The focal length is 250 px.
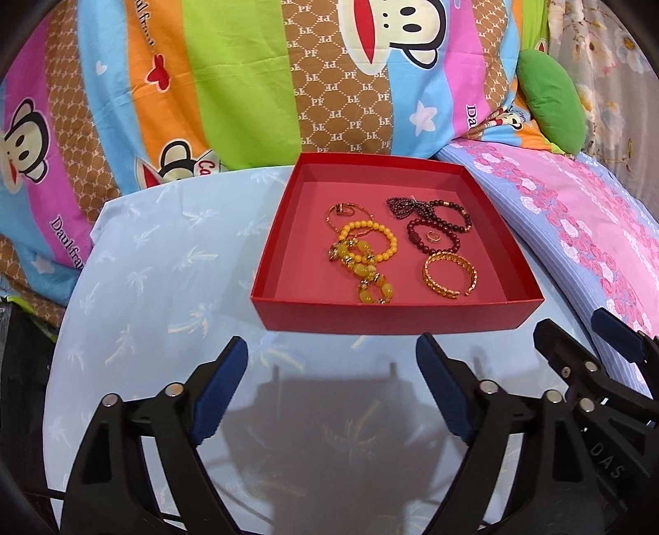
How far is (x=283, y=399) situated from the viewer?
0.549 feet

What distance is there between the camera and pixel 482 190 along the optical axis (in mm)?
265

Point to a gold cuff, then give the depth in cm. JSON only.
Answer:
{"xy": [450, 275], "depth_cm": 24.0}

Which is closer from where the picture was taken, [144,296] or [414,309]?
[414,309]

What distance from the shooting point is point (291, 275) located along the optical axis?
0.800 ft

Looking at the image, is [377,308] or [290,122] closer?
[377,308]

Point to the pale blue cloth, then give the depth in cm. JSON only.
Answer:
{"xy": [165, 268], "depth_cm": 25.7}

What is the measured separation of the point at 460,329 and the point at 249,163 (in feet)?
1.175

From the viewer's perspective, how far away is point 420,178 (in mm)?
338

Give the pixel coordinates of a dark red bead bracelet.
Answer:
[433, 239]

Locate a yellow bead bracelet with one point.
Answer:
(368,243)

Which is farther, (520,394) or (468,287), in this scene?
(468,287)

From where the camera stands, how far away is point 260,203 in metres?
0.327

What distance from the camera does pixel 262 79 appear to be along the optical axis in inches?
10.71

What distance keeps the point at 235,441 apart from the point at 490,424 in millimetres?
170

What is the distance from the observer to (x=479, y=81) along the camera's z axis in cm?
33.2

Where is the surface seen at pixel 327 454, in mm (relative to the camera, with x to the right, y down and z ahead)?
(-2, 129, 140)

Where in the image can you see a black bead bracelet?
(451, 215)

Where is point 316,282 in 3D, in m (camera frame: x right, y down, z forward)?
(-0.012, 0.014, 0.238)

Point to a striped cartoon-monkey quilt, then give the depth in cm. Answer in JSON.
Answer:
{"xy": [247, 82], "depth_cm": 27.0}

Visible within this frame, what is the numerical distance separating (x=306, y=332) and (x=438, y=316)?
0.348 feet

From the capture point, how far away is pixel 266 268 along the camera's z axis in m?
0.201

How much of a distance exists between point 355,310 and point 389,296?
6.1 centimetres
